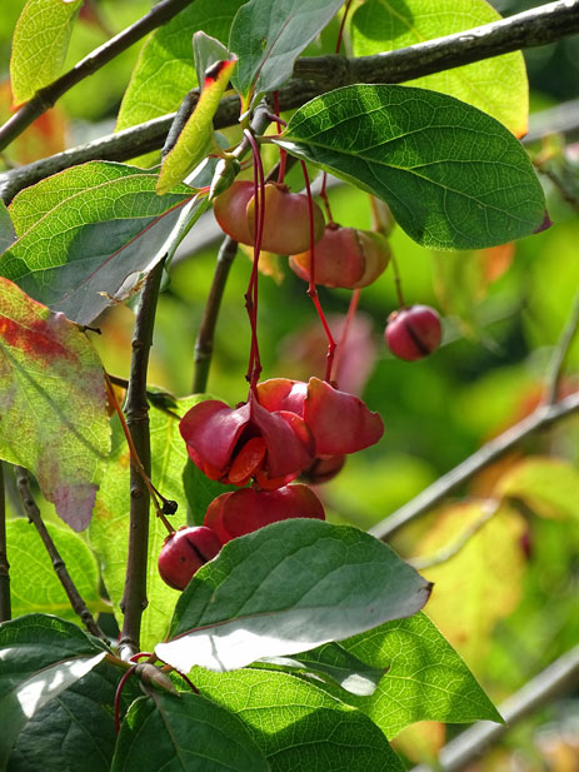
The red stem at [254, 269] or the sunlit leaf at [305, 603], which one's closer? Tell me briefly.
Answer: Should be the sunlit leaf.
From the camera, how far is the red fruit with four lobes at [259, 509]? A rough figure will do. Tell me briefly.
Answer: 9 in.
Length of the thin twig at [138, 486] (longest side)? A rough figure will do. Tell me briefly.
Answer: Estimated 2 in.
